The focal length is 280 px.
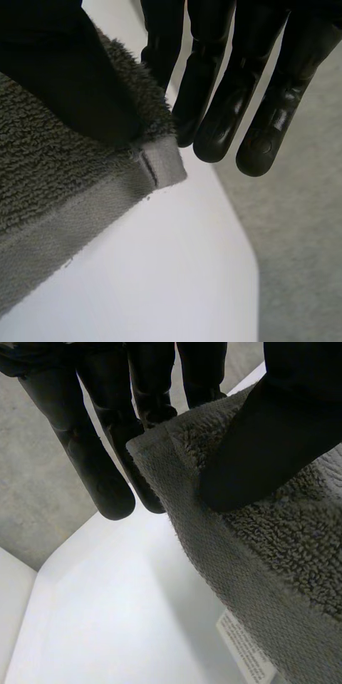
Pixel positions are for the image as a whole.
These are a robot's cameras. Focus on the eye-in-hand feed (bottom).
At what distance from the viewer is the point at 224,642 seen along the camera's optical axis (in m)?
0.159

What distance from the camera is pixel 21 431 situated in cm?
49.2

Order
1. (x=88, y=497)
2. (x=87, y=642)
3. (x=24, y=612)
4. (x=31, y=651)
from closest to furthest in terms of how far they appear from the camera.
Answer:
(x=87, y=642), (x=31, y=651), (x=24, y=612), (x=88, y=497)

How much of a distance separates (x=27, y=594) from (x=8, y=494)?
0.181m

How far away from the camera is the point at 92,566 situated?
0.375 m

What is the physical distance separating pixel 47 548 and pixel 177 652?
462 mm

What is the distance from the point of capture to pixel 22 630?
39.3 cm

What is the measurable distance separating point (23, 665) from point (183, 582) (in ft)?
0.739

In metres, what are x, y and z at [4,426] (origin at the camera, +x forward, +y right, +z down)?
(0.484, -0.276, -0.144)

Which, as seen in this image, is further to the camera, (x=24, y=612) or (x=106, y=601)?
(x=24, y=612)

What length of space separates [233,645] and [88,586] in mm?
230

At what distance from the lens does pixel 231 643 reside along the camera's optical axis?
15.5 centimetres

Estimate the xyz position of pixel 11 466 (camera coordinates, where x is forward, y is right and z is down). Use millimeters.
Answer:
(506, -276, -81)

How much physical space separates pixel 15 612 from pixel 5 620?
2.3cm

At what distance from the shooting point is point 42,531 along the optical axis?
0.554 m

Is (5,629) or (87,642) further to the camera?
(5,629)

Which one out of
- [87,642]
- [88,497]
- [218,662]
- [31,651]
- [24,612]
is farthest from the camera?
[88,497]

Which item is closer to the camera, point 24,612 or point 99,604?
point 99,604

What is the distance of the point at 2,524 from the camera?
53.2 cm

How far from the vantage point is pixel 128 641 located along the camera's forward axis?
0.218m

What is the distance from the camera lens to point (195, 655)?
0.546ft

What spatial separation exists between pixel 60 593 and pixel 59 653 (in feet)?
0.389

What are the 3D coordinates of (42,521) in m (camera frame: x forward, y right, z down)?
(0.549, -0.242, 0.017)
